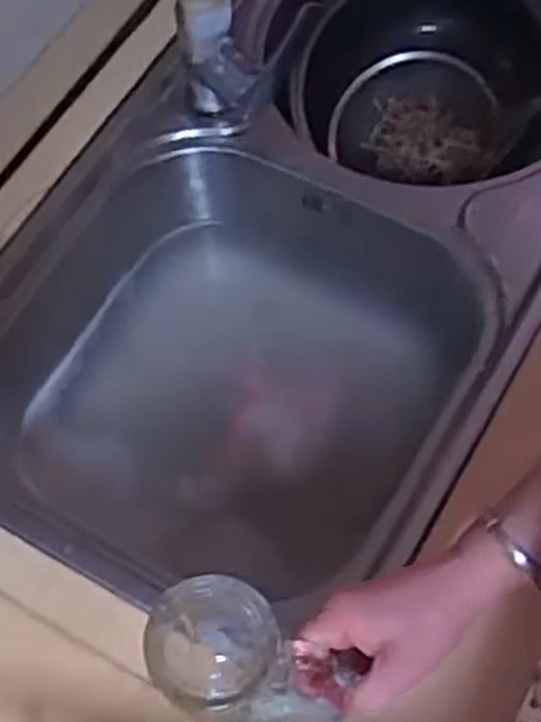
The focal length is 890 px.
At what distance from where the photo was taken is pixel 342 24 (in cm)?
94.5

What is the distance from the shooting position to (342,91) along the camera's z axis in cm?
97.5

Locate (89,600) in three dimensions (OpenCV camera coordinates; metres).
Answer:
(-0.127, 0.168, 0.616)

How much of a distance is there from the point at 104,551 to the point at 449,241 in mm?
382

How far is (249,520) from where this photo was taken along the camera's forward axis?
0.766 metres

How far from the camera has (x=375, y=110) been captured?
959 millimetres

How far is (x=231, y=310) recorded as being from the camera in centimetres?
87.9

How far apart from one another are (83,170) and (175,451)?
0.258 meters

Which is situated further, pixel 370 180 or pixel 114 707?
pixel 370 180

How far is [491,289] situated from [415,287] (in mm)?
76

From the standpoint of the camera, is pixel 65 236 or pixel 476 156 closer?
pixel 65 236

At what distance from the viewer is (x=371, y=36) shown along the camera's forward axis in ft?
3.136

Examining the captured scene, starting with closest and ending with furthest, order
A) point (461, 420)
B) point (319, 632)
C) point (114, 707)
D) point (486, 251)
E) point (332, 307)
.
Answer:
point (319, 632)
point (114, 707)
point (461, 420)
point (486, 251)
point (332, 307)

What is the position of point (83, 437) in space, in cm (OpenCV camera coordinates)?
(-16.6, 6.9, 79.3)

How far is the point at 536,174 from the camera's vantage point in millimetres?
781

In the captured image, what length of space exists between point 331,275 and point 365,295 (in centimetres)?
3.9

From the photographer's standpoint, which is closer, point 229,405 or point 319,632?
point 319,632

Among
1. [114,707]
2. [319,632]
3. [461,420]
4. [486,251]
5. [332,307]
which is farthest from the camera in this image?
[332,307]

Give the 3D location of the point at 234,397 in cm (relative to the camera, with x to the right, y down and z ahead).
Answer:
(-3.4, 3.5, 83.6)

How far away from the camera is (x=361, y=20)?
0.947m

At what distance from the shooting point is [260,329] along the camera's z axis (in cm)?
87.1

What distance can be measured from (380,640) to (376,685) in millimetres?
25

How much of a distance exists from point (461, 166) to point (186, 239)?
0.924 ft
